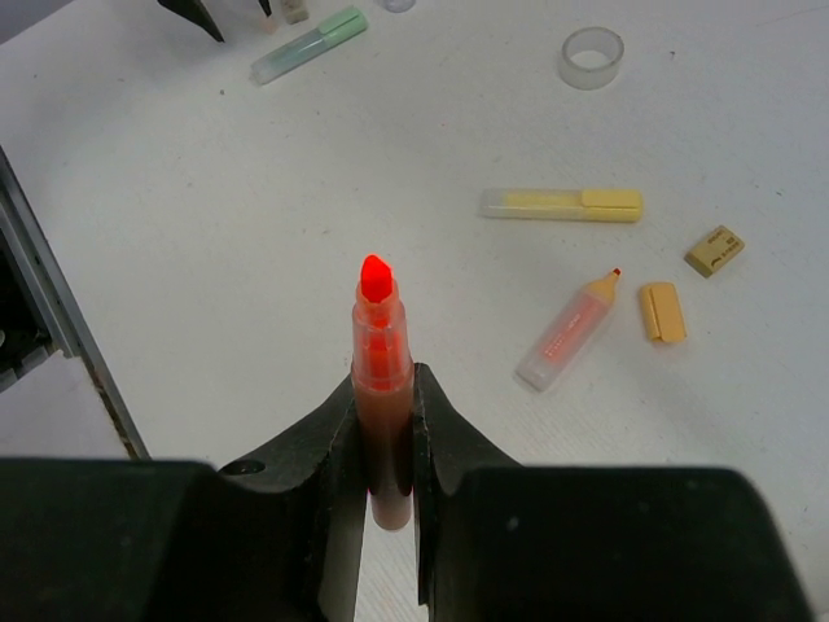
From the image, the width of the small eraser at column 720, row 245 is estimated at 0.9 inches.
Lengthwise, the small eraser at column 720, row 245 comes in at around 1.4 inches.
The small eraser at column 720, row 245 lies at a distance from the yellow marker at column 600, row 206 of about 3.4 inches.
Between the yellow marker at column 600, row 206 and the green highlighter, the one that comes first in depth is the yellow marker.
